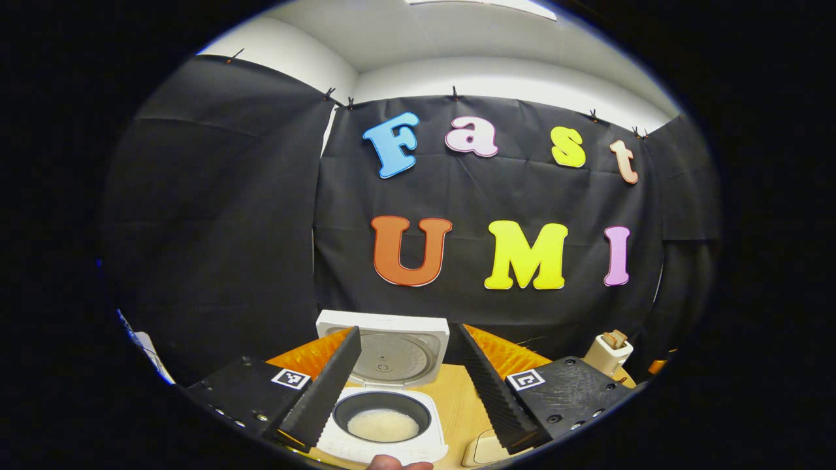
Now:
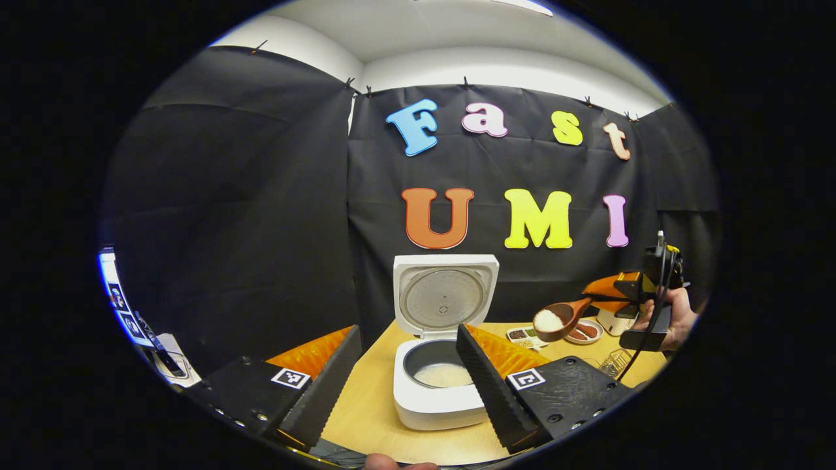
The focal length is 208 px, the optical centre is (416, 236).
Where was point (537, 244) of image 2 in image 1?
[522, 285]
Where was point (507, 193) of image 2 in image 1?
[491, 225]
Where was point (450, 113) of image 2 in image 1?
[434, 128]
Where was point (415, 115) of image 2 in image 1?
[394, 130]
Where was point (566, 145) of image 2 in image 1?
[566, 167]
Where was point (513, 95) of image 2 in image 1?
[508, 108]
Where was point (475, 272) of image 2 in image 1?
[417, 339]
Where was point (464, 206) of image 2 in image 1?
[439, 240]
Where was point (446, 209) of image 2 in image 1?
[419, 242]
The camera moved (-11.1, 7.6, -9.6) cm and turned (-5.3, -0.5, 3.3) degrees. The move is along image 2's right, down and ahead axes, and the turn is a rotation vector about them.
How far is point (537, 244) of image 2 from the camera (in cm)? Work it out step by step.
In image 1: (522, 285)
Lens distortion: too large to triangulate
Depth ≈ 79.2 cm
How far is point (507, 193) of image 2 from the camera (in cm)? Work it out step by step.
In image 1: (491, 225)
Lens distortion: too large to triangulate
Depth ≈ 80.9 cm
